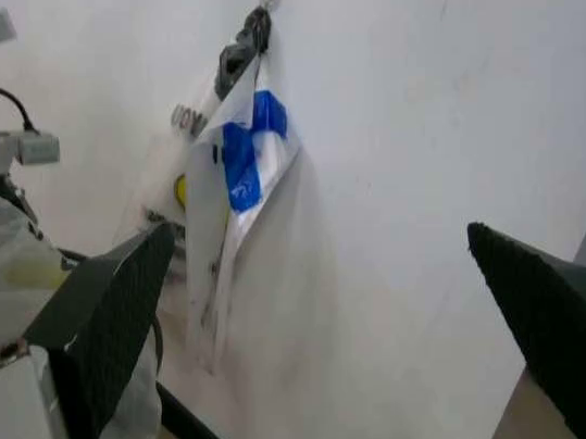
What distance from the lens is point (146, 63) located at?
0.67 m

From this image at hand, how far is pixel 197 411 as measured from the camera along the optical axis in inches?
25.95

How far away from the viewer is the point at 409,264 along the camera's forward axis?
519 millimetres

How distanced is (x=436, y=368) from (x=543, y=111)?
29.2cm

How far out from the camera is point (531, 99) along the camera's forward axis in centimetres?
45.9

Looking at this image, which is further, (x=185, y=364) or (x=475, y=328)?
(x=185, y=364)

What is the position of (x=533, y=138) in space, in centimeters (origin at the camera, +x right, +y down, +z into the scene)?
(30.8, -7.8, 46.0)

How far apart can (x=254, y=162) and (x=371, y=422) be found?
34.8cm

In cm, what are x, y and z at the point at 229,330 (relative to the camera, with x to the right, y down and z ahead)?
(-11.4, 15.0, 62.9)

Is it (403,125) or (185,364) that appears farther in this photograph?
(185,364)

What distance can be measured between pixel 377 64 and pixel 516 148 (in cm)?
20.4

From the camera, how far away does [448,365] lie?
1.659 feet

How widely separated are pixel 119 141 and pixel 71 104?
0.501 feet

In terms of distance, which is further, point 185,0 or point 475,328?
point 185,0

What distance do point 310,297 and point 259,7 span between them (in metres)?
0.36

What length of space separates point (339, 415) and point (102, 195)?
0.56 metres

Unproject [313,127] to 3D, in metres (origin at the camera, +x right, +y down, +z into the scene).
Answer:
(0.032, -0.109, 0.561)

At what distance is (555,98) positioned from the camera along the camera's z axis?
451 millimetres

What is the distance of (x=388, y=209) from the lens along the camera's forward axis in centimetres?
52.6

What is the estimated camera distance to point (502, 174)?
474 millimetres

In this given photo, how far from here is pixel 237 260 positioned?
2.024ft
